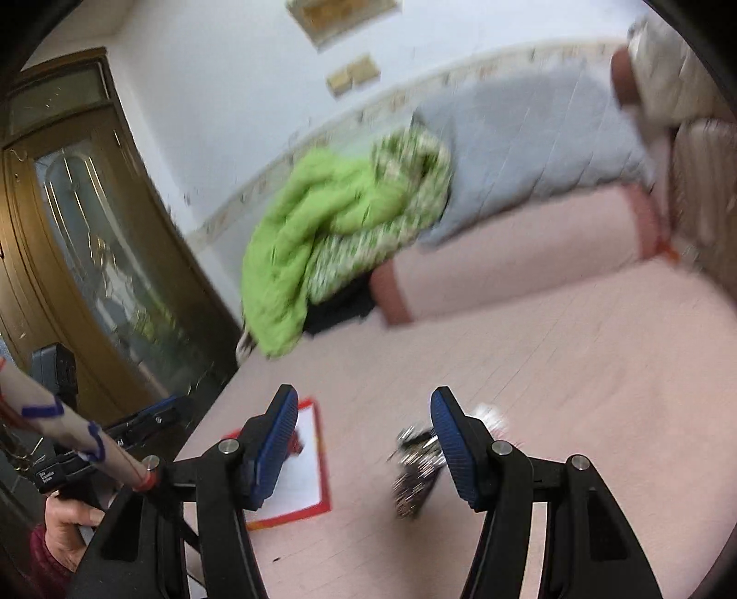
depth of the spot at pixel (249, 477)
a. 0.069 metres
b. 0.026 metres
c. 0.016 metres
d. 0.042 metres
a
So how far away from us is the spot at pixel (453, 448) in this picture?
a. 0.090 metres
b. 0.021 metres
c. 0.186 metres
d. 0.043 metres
a
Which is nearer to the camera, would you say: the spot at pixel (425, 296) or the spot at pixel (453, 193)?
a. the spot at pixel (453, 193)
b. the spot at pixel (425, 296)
a
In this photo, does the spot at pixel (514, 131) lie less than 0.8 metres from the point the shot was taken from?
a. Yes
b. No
a
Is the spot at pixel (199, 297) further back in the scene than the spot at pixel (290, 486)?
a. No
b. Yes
b
